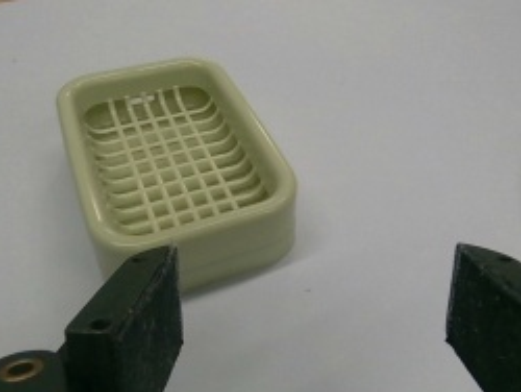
- the soap dish at (176,173)_width: 8 cm
- the soap dish at (176,173) depth from viewpoint: 21 cm
